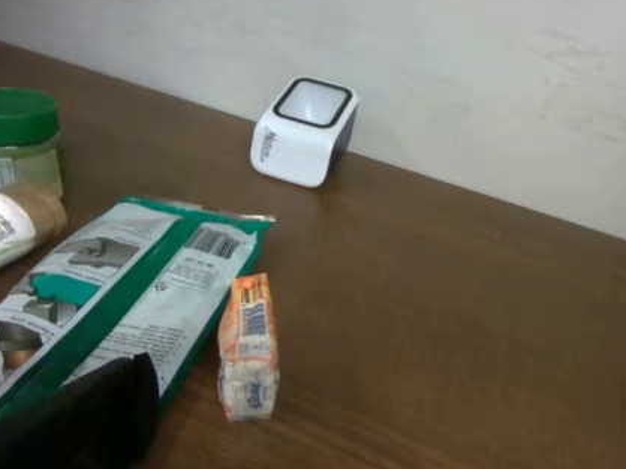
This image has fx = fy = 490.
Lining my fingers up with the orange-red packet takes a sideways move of 7.5 cm left.
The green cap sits 39.9 cm from the gripper's fingertips.
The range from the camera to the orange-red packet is 26.1 cm.
